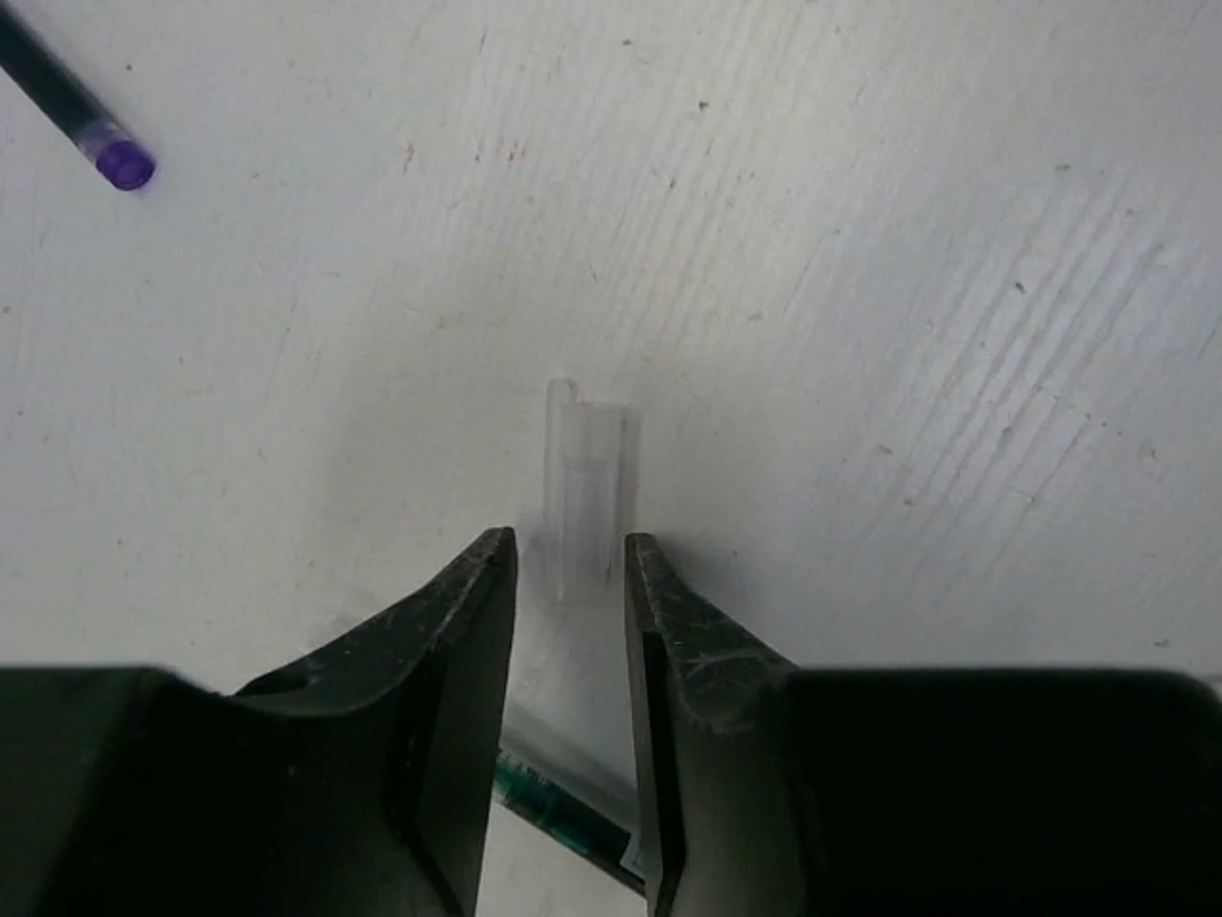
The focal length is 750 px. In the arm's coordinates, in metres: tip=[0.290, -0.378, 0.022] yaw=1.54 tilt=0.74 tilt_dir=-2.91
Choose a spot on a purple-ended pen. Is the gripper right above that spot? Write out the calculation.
Purple-ended pen: at (83, 115)
Going straight down, the gripper lands at: (576, 542)
Gap right in the image ≈ -0.104 m
Gap up in the image ≈ 0.088 m
Image right, in the arm's axes = (cos(yaw), sin(yaw)) = (cos(1.54), sin(1.54)) = (0.031, 1.000)
Image up, in the arm's axes = (-sin(yaw), cos(yaw)) = (-1.000, 0.031)
Move = gap right × image right + gap up × image up = -0.104 × (0.031, 1.000) + 0.088 × (-1.000, 0.031) = (-0.091, -0.101) m
New position = tip + move = (0.290, -0.378) + (-0.091, -0.101) = (0.199, -0.479) m
Distance to move = √((-0.091)² + (-0.101)²) = 0.136 m
Lined up (within 0.02 m)? 0.136 ≥ 0.02, so no
